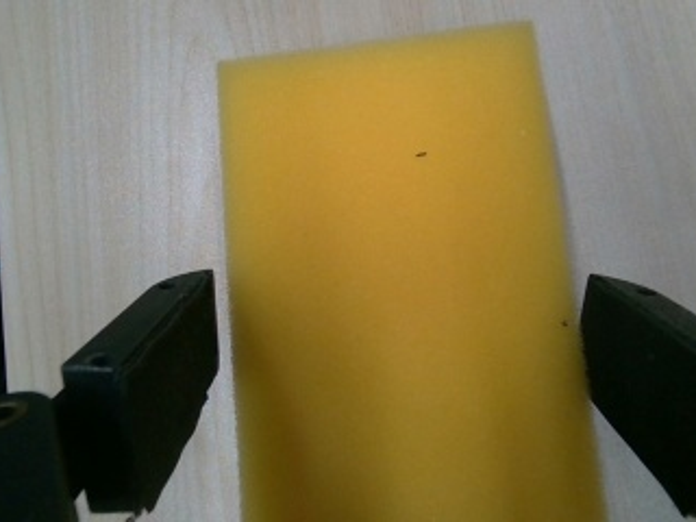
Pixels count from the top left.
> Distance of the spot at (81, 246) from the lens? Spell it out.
Fourteen centimetres
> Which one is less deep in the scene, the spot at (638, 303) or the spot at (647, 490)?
The spot at (638, 303)
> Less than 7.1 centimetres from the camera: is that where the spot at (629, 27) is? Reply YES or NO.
NO
